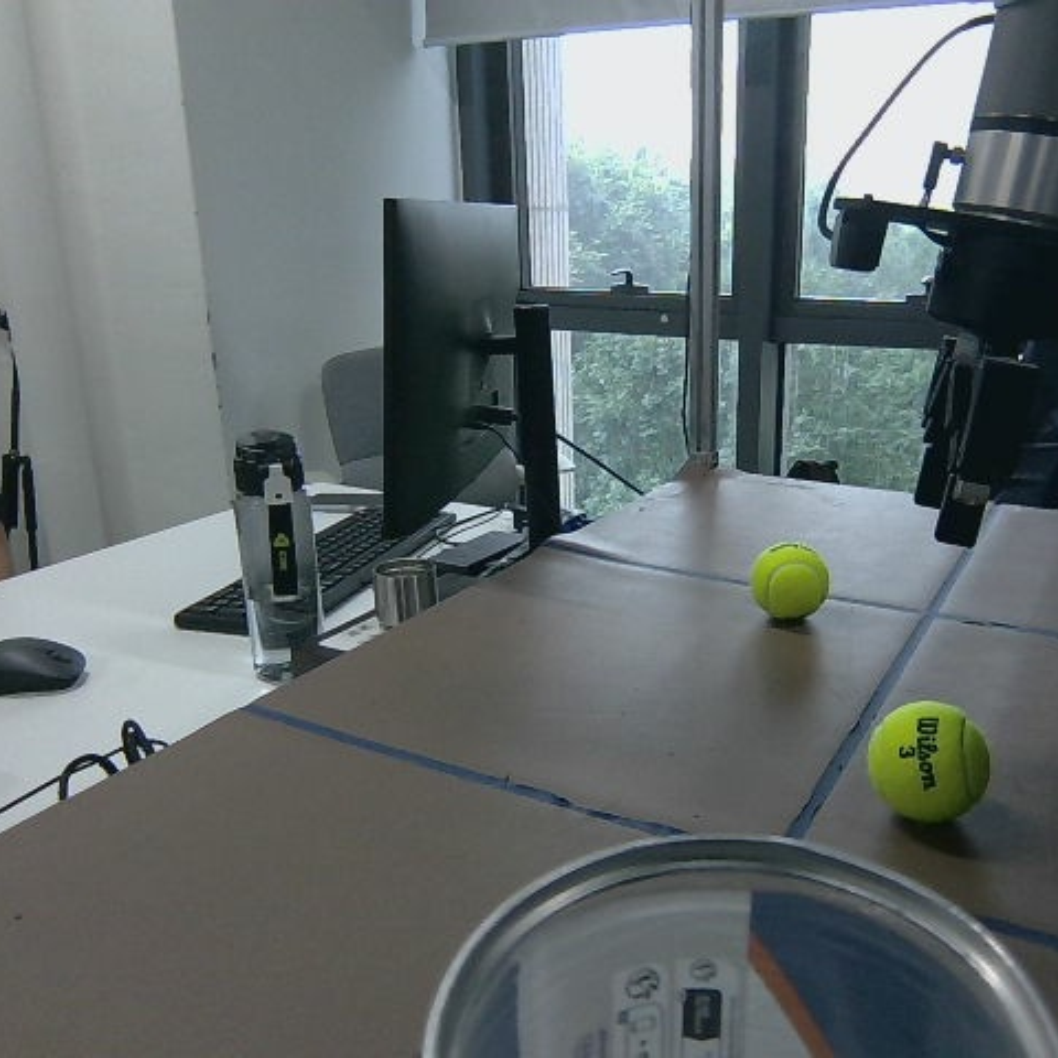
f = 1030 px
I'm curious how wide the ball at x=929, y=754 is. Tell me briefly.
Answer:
Side to side, the width of the ball at x=929, y=754 is about 2.6 inches.
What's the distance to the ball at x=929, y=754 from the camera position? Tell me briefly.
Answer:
The ball at x=929, y=754 lies at roughly 22.4 inches from the camera.
